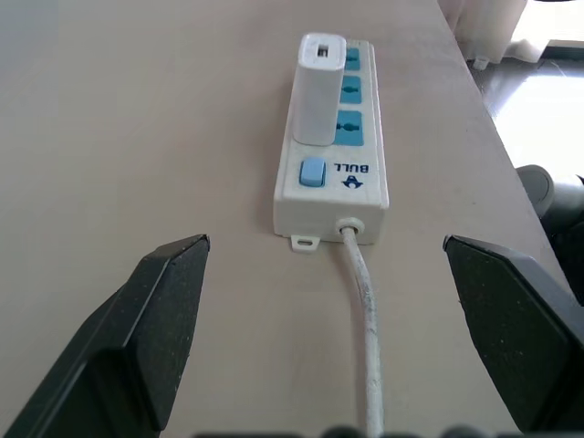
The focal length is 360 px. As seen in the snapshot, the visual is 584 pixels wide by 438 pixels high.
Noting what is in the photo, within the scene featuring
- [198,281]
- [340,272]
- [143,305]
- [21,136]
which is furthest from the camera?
[21,136]

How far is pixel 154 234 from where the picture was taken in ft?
0.682

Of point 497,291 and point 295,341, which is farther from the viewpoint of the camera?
point 295,341

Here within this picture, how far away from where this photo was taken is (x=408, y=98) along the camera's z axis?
29.5cm

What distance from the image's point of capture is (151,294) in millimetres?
67

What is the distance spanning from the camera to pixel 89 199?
8.70 inches

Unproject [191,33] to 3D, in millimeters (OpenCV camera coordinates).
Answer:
(-99, -184, 349)

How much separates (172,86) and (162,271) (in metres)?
0.261

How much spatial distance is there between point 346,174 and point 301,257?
52 millimetres

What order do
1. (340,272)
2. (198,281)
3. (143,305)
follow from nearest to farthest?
(143,305) → (198,281) → (340,272)

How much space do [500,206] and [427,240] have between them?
5.9 cm

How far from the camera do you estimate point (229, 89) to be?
0.962 ft

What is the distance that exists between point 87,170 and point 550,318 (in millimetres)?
255

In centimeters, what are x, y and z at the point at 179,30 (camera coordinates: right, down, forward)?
(-11.2, -18.8, 35.2)

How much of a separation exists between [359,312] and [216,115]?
0.180 metres

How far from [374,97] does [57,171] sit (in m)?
0.213

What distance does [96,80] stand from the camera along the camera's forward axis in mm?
295

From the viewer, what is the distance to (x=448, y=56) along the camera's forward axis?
0.339 metres

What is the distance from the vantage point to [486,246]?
85 mm

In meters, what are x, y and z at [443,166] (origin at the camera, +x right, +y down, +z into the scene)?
(0.104, -0.037, 0.247)

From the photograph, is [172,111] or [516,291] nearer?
[516,291]

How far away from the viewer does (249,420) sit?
0.501 ft
